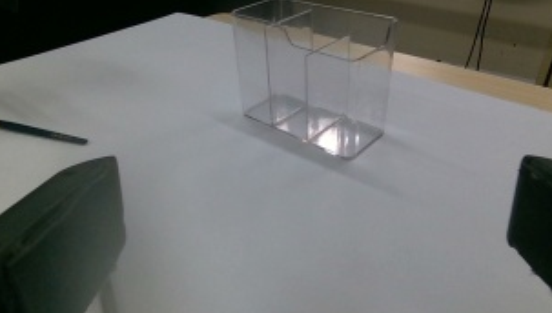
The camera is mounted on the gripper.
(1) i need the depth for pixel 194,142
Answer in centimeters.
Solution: 35.2
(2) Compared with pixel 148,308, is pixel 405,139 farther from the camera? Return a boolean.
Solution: True
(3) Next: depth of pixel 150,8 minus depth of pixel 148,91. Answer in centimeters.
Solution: 71.5
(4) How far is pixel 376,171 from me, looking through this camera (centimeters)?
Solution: 30.4
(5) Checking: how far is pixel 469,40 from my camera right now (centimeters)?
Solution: 139.9
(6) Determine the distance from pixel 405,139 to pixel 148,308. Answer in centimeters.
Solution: 23.8
